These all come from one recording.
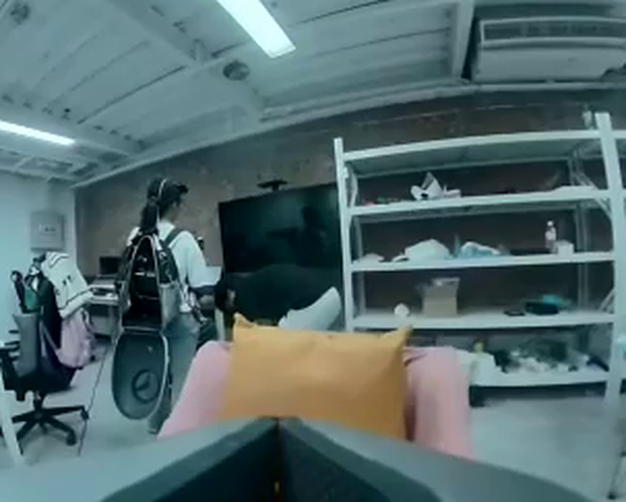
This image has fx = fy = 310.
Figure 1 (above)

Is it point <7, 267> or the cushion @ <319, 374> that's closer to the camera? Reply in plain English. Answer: The cushion @ <319, 374>, I think.
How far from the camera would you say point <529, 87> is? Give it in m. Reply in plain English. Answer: It's 2.33 metres away.
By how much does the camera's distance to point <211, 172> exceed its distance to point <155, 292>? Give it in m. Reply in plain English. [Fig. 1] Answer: Point <211, 172> sits 2.10 metres further back.
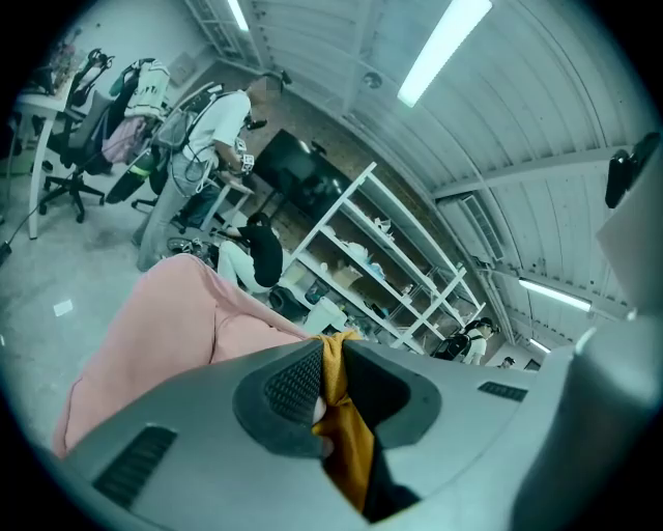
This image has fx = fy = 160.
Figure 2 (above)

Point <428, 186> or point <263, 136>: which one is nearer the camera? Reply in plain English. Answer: point <263, 136>
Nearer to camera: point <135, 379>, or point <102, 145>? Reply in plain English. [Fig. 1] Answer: Point <135, 379> is closest.
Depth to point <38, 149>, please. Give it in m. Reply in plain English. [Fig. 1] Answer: 3.01 metres, roughly.
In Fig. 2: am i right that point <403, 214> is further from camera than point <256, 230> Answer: Yes.
